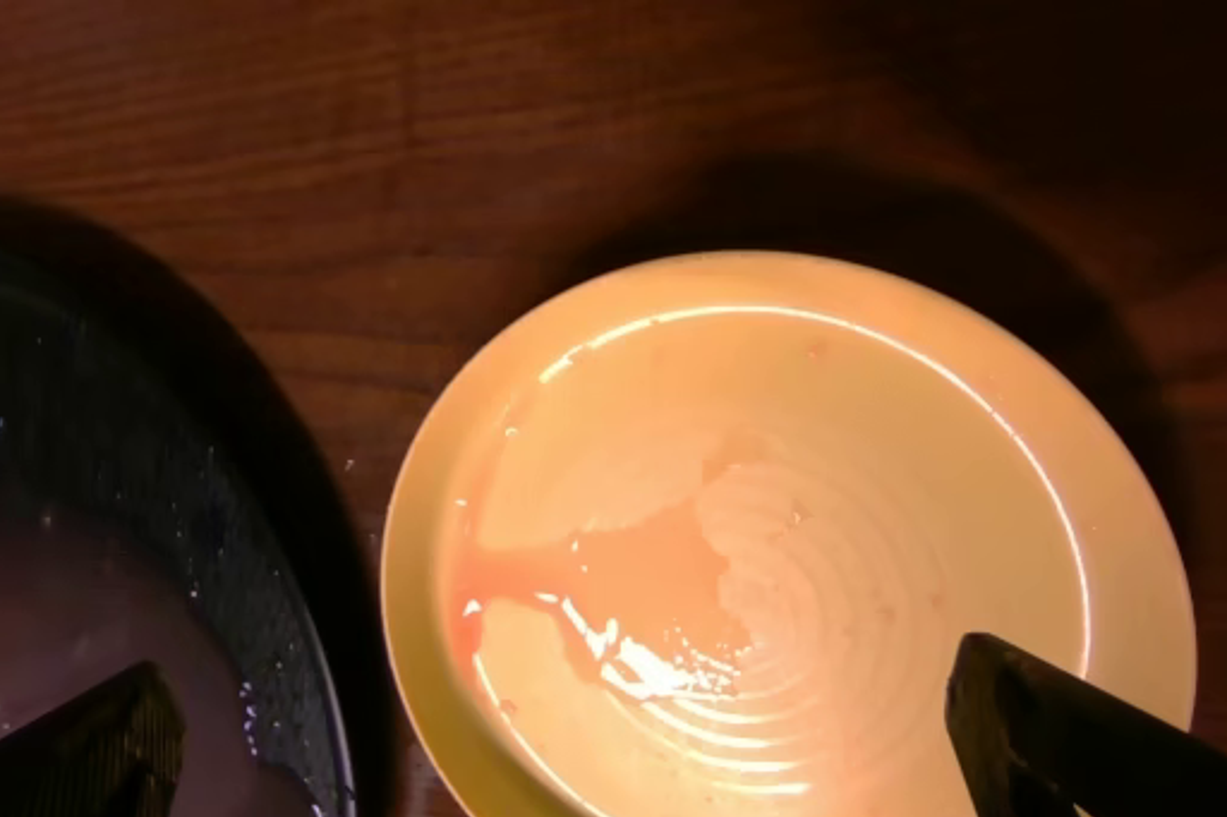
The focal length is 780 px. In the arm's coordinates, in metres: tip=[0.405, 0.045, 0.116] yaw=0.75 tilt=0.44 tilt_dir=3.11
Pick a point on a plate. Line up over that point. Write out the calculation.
Plate: at (792, 552)
Spot straight below the gripper: (682, 510)
Gap right in the image: about 0.028 m
Gap up in the image: about -0.008 m
Image right, in the arm's axes = (cos(yaw), sin(yaw)) = (cos(0.75), sin(0.75)) = (0.732, 0.682)
Image up, in the arm's axes = (-sin(yaw), cos(yaw)) = (-0.682, 0.732)
Move = gap right * image right + gap up * image up = 0.028 * (0.732, 0.682) + (-0.008) * (-0.682, 0.732) = (0.026, 0.013) m
New position = tip + move = (0.405, 0.045) + (0.026, 0.013) = (0.431, 0.058) m
Length of the move = sqrt(0.026^2 + 0.013^2) = 0.029 m
Lined up already (within 0.02 m)? 0.029 >= 0.02, so no
